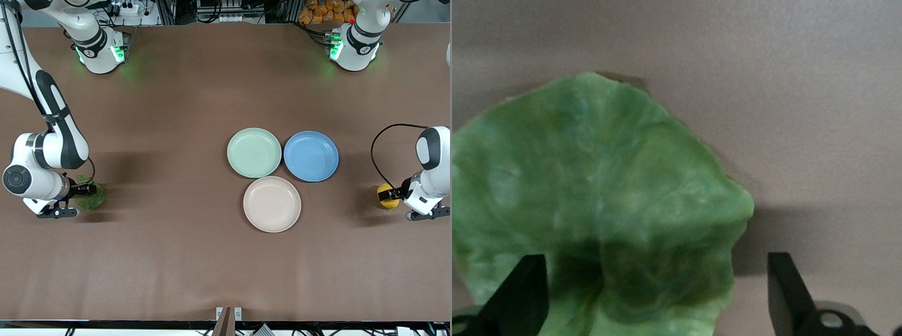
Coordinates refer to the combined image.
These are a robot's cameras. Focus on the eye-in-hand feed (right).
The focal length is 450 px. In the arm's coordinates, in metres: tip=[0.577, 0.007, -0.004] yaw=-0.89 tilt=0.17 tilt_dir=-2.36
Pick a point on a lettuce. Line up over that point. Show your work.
Lettuce: pixel (592, 212)
Where the gripper would land: (658, 266)
Gap right in the picture ≈ -0.017 m
Gap up in the picture ≈ 0.037 m
Picture right, in the arm's axes = (cos(yaw), sin(yaw)) = (cos(-0.89), sin(-0.89)) = (0.629, -0.777)
Picture up, in the arm's axes = (-sin(yaw), cos(yaw)) = (0.777, 0.629)
Move = gap right · picture right + gap up · picture up = -0.017 · (0.629, -0.777) + 0.037 · (0.777, 0.629) = (0.018, 0.036) m
Target = tip + move = (0.577, 0.007) + (0.018, 0.036) = (0.595, 0.043) m
Distance to move = √(0.018² + 0.036²) = 0.040 m
Lined up before moving (within 0.02 m)? 0.040 ≥ 0.02, so no
